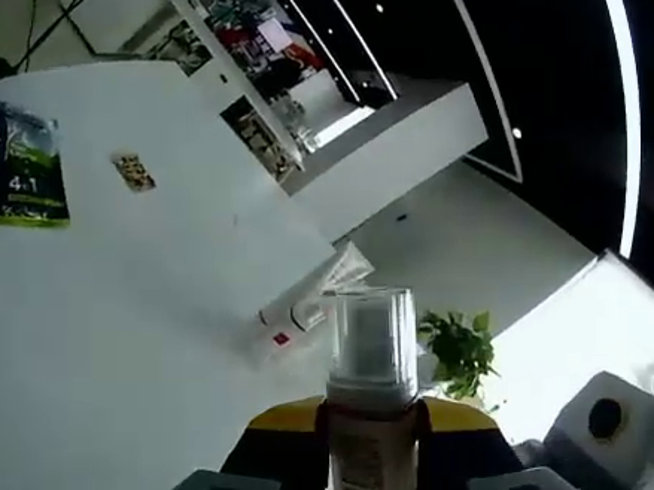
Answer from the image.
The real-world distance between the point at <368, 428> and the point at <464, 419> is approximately 0.03m.
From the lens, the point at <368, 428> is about 0.09m away.
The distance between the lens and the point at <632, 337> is 1.50m.
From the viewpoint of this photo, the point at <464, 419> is 0.08m away.
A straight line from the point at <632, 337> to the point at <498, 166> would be 2.41m long.
